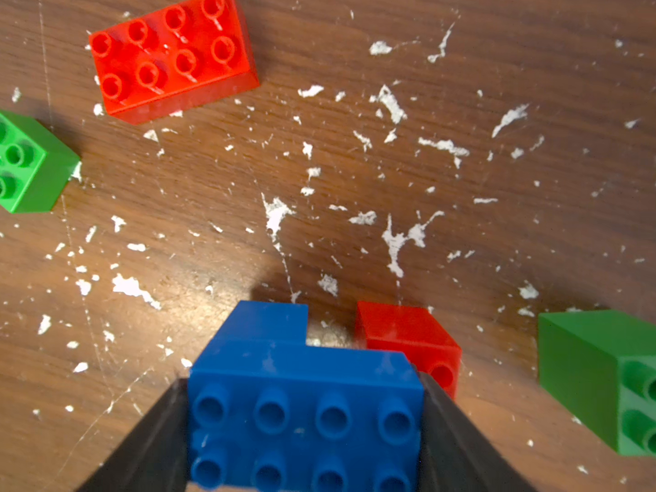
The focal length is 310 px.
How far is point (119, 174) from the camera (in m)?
0.149
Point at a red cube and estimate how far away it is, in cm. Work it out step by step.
Pixel: (173, 59)
Opposite edges: (99, 82), (248, 35)
Apparent size = sqrt((248 - 99)**2 + (82 - 35)**2) = 156 px
Actual size ~ 6.3 cm
Depth = focal length * actual size / apparent size = 310 * 6.3 / 156 = 12.5 cm
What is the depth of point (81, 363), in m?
0.158
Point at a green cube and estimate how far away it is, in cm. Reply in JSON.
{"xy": [18, 161], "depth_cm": 13.3}
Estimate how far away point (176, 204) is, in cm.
14.7
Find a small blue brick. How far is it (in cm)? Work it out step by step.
Pixel: (306, 417)
Opposite edges: (190, 411), (420, 424)
Apparent size = sqrt((420 - 190)**2 + (424 - 411)**2) = 230 px
Actual size ~ 5.7 cm
Depth = focal length * actual size / apparent size = 310 * 5.7 / 230 = 7.7 cm
